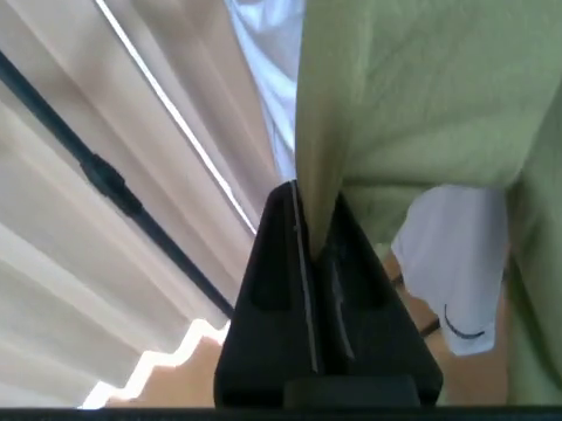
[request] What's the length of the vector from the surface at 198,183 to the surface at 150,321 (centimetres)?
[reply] Approx. 44.4cm
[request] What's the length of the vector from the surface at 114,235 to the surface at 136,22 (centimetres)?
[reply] Approx. 42.0cm
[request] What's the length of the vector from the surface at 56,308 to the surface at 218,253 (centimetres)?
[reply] Approx. 37.9cm
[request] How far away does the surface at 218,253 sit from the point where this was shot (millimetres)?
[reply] Approx. 953mm
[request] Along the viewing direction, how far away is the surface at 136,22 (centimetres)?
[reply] Approx. 58.2cm
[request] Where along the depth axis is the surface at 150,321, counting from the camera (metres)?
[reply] Approx. 1.009m
